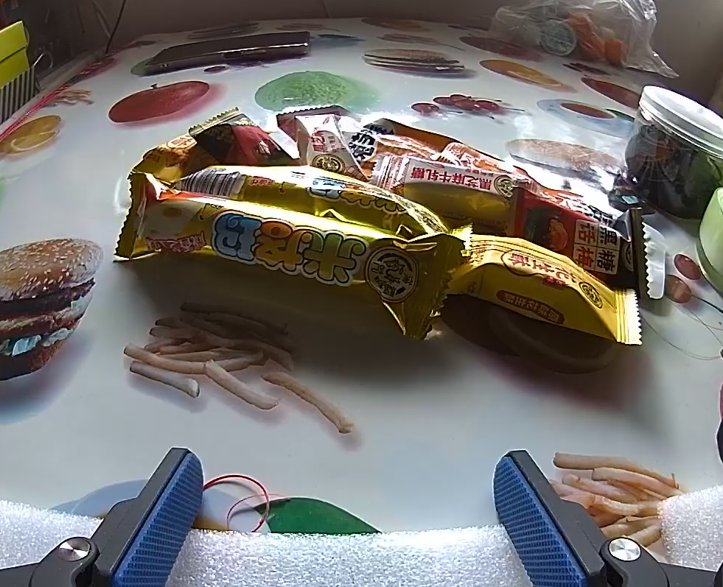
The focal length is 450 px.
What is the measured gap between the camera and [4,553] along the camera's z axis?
8.3cm

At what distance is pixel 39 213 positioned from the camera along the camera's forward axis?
20.2 cm

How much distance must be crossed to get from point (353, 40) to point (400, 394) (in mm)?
428

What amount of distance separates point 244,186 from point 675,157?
0.747 feet

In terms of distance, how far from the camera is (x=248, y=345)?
0.478 feet

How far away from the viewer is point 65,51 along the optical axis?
49.0cm

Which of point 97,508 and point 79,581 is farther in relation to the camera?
point 97,508

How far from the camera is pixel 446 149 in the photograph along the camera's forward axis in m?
0.225

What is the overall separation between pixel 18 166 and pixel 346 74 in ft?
0.855

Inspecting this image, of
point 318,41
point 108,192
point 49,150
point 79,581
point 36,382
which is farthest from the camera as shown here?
point 318,41

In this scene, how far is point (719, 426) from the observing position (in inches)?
4.94

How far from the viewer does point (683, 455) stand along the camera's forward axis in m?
0.119

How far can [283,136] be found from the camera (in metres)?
0.253

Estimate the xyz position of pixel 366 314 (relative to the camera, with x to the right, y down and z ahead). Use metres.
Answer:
(0.002, 0.007, 0.157)

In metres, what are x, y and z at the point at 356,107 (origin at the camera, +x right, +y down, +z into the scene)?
(-0.003, -0.124, 0.284)

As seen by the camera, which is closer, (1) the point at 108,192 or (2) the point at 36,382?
(2) the point at 36,382

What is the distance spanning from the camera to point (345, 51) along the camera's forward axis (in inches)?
15.51

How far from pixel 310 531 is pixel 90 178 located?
0.228m

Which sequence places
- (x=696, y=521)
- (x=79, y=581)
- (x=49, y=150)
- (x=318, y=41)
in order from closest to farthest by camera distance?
1. (x=79, y=581)
2. (x=696, y=521)
3. (x=49, y=150)
4. (x=318, y=41)

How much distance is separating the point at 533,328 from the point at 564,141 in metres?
0.180

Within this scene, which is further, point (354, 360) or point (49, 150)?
point (49, 150)

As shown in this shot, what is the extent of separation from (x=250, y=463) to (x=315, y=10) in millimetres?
621

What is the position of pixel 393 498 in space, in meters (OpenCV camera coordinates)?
(0.009, 0.054, 0.112)
